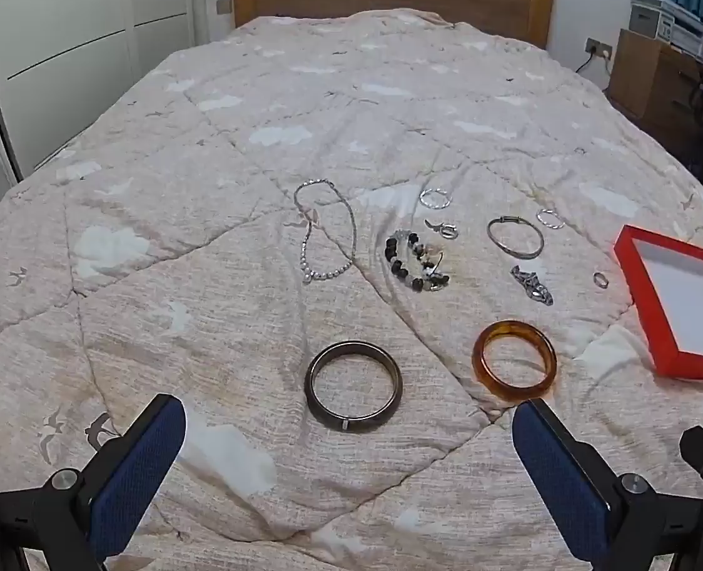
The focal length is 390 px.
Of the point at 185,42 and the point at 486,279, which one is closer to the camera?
the point at 486,279

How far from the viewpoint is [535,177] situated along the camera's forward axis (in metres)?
0.522

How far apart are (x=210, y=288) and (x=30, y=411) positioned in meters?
0.212

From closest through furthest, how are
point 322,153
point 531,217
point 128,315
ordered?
point 128,315
point 531,217
point 322,153

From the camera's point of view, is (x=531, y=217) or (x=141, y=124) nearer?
(x=531, y=217)

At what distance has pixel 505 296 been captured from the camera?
13.63 inches

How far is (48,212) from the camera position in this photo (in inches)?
16.84

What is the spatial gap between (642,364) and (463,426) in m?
0.201

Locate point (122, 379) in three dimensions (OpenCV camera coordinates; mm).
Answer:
(-190, 78, 273)

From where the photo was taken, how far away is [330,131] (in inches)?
23.21

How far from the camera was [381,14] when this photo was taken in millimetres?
1276

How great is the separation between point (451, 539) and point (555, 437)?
17.5cm

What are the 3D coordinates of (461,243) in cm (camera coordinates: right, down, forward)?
(11.7, -4.5, 39.7)

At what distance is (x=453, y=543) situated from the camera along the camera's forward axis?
0.659ft

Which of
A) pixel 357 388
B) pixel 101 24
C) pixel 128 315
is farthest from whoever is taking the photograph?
pixel 101 24

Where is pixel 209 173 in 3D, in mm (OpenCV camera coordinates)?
(-194, -154, 488)

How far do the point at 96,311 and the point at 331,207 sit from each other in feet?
0.920

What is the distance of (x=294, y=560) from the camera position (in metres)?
0.190

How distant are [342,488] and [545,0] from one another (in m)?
2.087

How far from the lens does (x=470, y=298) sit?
343mm

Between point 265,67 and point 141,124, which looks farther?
point 265,67

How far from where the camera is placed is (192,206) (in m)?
0.425

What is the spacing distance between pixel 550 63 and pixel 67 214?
1531mm
